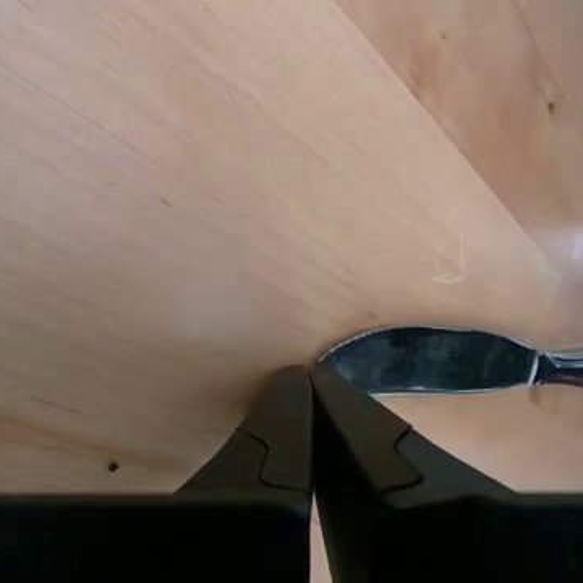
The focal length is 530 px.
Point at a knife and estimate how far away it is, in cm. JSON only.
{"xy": [407, 358], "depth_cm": 13.2}
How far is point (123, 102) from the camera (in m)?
0.073
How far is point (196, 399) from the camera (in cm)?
9.0
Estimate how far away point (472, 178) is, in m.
0.139
